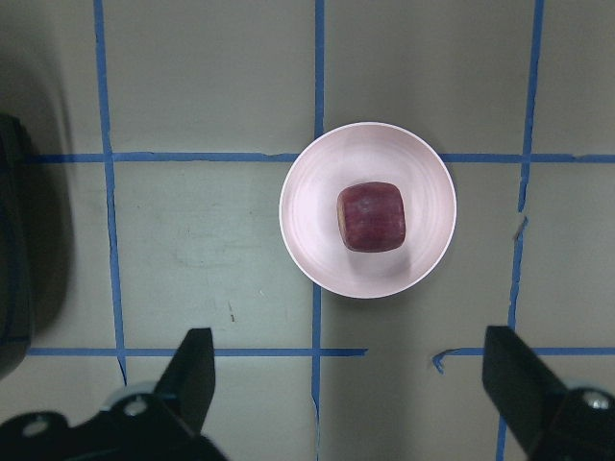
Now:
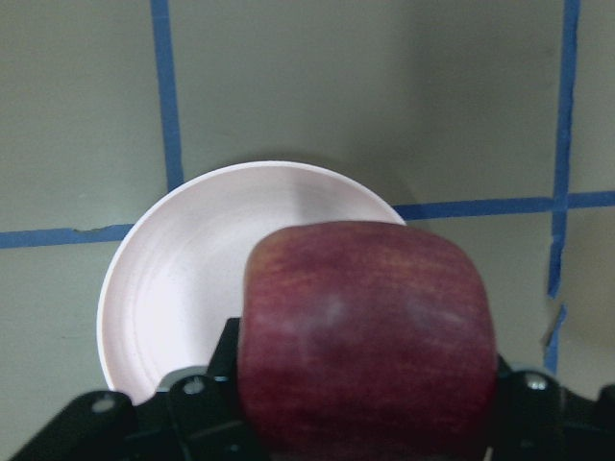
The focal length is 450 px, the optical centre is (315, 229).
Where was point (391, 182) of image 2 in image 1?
[434, 140]
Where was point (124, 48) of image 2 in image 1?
[301, 61]
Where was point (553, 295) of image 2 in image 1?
[520, 210]
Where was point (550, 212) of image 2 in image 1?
[520, 163]
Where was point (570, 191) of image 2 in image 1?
[532, 152]
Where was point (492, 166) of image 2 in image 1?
[489, 135]
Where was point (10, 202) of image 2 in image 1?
[233, 137]
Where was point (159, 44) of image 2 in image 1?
[319, 60]
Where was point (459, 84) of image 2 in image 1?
[474, 90]
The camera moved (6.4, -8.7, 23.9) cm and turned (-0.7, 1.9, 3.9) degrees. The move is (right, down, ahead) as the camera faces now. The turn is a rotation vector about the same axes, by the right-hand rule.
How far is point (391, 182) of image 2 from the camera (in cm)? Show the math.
Match in image 1: (434, 140)
Lens distortion: small
Corrected for the turn = (434, 140) rotated by (0.7, -1.9, -3.9) degrees = (412, 128)
Shift in y = 128 - 182 = -54 px
Pixels from centre = 128 - 229 = -101 px
Depth = (focal length * move down - pixels from centre * move ahead) / shift = (450 * (-8.7) - (-101) * 23.9) / (-54) = (-3915 - (-2413.9)) / (-54) = -1501.1 / (-54) = 27.8 cm
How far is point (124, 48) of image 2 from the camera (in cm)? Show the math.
Match in image 1: (301, 61)
Lens distortion: small
Corrected for the turn = (301, 61) rotated by (0.7, -1.9, -3.9) degrees = (274, 56)
Shift in x = 274 - 124 = 150 px
Pixels from centre = 274 - 315 = -41 px
Depth = (focal length * move right - pixels from centre * move ahead) / shift = (450 * 6.4 - (-41) * 23.9) / 150 = (2880 - (-979.9)) / 150 = 3859.9 / 150 = 25.7 cm
